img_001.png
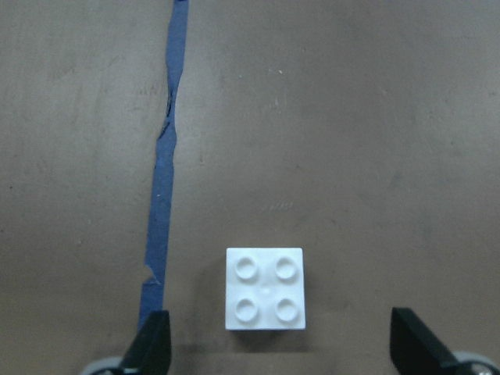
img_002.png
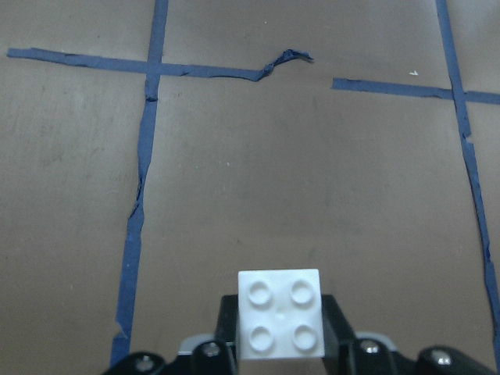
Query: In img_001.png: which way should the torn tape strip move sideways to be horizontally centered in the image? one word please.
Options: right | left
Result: right
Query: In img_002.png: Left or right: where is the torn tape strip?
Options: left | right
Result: right
